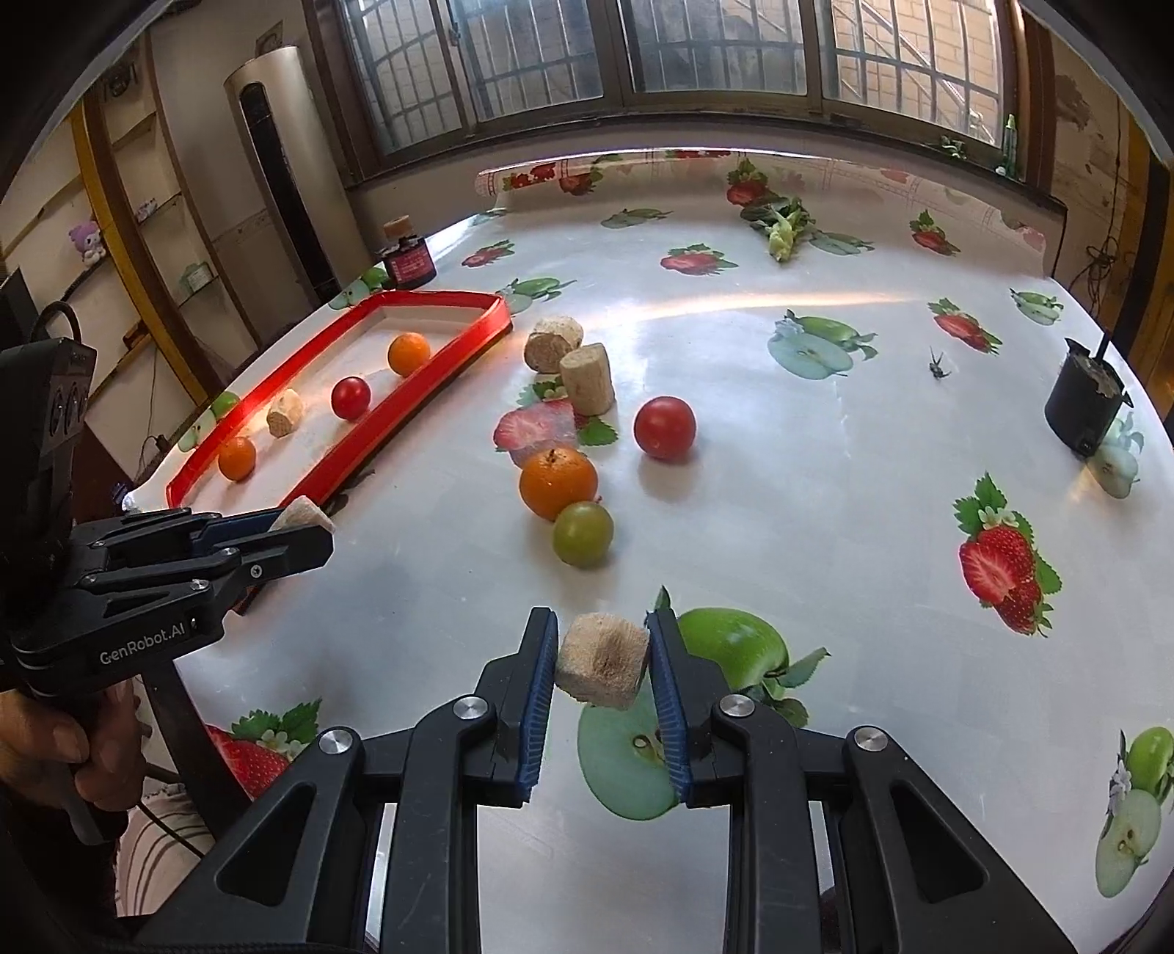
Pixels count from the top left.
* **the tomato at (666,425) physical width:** 3 cm
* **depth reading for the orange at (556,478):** 20 cm
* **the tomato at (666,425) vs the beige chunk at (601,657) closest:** The beige chunk
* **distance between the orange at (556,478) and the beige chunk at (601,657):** 10 cm
